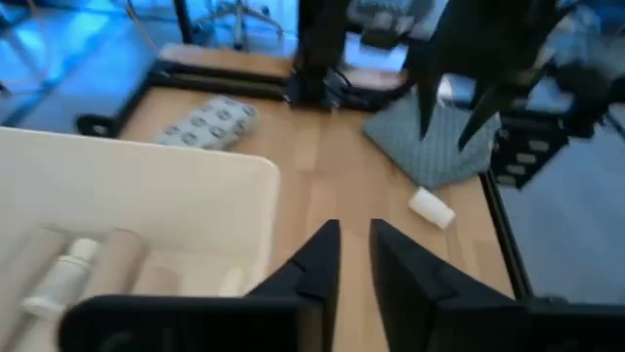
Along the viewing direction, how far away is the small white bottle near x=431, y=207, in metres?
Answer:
~0.537 metres
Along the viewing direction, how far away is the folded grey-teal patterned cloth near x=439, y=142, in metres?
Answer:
~0.619 metres
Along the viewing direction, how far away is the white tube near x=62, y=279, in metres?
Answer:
~0.390 metres
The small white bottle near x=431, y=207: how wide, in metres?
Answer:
~0.042 metres
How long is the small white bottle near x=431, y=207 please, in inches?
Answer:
~2.9 inches
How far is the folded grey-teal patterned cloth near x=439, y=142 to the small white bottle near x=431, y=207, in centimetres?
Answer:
~15.3 centimetres
